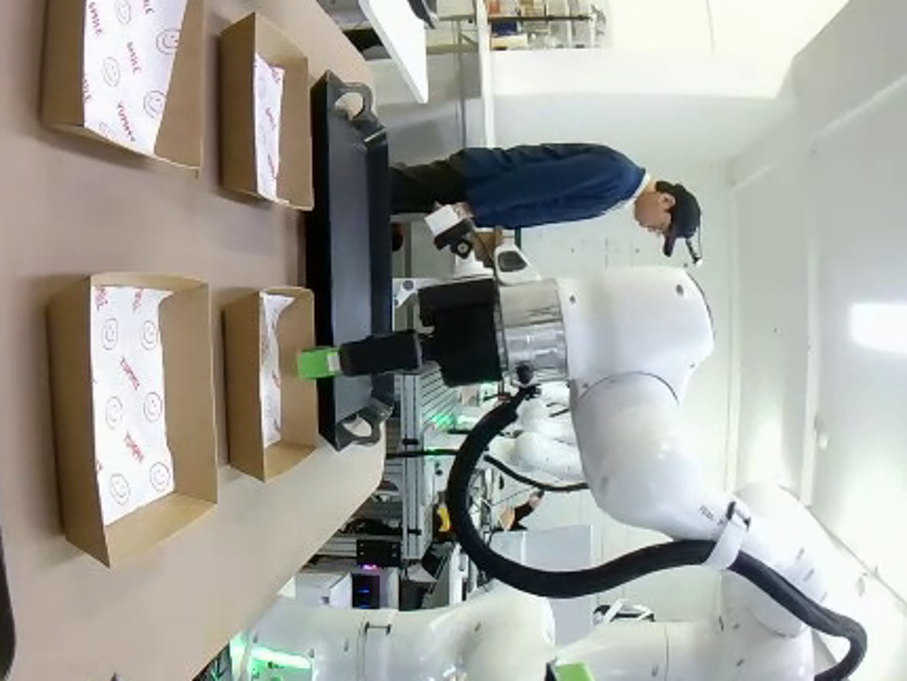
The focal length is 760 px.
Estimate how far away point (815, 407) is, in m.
3.327
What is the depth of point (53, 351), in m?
0.361
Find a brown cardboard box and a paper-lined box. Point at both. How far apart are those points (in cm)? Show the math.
Brown cardboard box: at (254, 34), depth ~ 52.9 cm
Paper-lined box: at (89, 485), depth ~ 36.2 cm
Offset across the image ~ 33.8 cm
Depth offset = 52.9 - 36.2 = 16.7 cm
Straight-line distance = sqrt(offset across the image**2 + depth offset**2) = sqrt(33.8**2 + 16.7**2) = 37.7 cm
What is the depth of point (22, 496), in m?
0.346
